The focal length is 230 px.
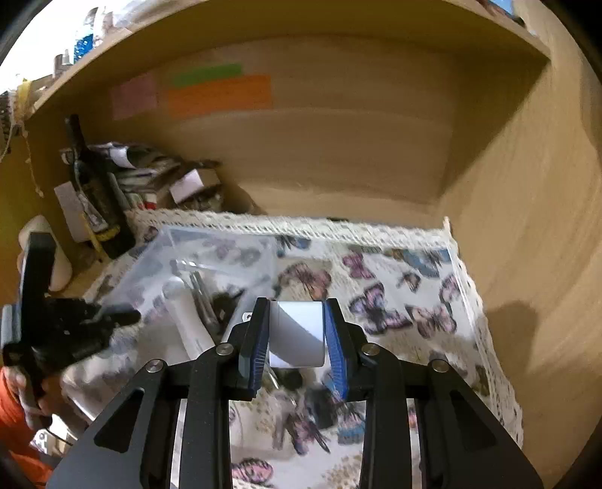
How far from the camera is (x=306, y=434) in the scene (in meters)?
0.162

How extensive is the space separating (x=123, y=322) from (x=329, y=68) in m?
0.435

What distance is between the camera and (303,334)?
4.40 inches

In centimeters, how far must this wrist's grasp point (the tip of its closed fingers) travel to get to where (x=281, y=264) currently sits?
20.7

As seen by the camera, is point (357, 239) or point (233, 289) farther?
point (357, 239)

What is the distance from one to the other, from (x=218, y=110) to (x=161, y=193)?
0.589 ft

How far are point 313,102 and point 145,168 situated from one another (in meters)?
0.312

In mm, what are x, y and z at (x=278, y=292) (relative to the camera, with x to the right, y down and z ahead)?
(-20, 55, 296)

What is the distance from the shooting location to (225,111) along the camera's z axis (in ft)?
1.121

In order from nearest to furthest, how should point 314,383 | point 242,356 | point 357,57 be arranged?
1. point 242,356
2. point 314,383
3. point 357,57

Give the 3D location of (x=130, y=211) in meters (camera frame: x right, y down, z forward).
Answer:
(-0.312, -0.073, 0.357)

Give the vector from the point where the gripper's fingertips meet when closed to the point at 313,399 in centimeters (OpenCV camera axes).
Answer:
(1.7, 10.8, 6.1)

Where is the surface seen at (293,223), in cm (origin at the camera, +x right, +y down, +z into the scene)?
(-0.2, -4.2, 37.6)

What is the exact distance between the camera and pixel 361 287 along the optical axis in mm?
297

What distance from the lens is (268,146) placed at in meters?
0.378

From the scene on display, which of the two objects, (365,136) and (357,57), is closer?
(357,57)

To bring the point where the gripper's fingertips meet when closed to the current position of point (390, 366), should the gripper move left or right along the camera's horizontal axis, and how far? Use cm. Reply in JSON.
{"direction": "right", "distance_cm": 3.1}

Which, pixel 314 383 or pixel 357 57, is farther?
pixel 357 57

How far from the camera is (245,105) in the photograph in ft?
1.091

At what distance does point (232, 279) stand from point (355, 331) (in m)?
0.247

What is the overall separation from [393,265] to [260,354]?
290mm

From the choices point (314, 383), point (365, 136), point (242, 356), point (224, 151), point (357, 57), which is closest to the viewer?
point (242, 356)

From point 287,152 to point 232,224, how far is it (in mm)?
156

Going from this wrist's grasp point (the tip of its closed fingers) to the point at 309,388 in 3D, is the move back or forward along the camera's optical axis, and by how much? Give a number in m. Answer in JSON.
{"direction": "forward", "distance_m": 0.071}

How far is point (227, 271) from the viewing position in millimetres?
322

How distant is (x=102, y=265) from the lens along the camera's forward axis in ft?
1.126

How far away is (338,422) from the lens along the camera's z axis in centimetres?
17.0
